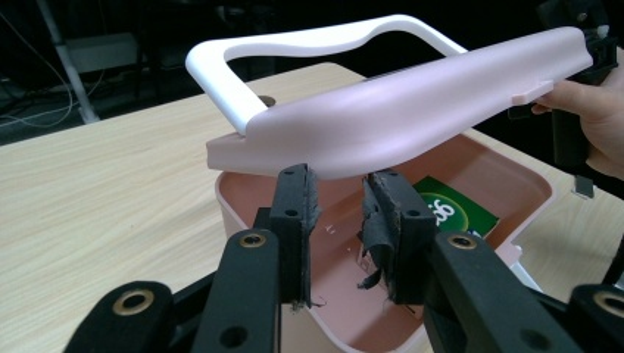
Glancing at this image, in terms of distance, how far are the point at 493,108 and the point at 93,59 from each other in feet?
5.813

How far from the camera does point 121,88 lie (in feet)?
6.150

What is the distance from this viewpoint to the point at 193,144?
0.463m

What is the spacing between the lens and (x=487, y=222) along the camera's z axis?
27.0cm

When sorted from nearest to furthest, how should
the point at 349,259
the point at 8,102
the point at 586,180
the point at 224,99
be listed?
the point at 224,99
the point at 349,259
the point at 586,180
the point at 8,102

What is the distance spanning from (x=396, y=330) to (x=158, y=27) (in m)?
1.310

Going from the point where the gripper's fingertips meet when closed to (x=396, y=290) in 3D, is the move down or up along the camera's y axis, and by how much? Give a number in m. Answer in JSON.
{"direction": "down", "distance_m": 0.021}

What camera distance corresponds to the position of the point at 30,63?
5.280 feet

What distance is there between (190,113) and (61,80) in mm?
1691

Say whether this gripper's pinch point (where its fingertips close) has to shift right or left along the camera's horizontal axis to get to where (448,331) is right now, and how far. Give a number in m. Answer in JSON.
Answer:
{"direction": "right", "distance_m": 0.020}

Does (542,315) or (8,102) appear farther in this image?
(8,102)

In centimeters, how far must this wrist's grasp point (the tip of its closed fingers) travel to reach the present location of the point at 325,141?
2.1

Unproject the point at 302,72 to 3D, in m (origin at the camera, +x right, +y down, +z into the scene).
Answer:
(-0.021, -0.226, 0.693)

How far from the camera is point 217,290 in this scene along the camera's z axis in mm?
56

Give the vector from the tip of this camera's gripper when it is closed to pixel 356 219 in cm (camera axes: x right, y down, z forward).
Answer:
(4.1, 4.2, 25.2)

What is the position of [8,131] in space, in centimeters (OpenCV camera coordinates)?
(-141.9, -21.1, 148.1)

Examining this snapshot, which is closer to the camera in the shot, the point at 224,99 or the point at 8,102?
the point at 224,99

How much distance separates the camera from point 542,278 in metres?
0.328

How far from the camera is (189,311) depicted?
65mm

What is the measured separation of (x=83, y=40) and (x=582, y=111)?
5.914 feet

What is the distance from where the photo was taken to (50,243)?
31.8 cm

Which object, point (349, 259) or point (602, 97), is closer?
point (602, 97)

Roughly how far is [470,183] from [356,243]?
5.03 inches

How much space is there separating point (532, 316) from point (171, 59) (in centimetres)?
141.1

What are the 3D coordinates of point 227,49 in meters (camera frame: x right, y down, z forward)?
(-0.056, -0.084, 0.211)

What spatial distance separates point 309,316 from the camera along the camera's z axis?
0.154 metres

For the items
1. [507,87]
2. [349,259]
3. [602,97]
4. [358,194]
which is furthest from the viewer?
[358,194]
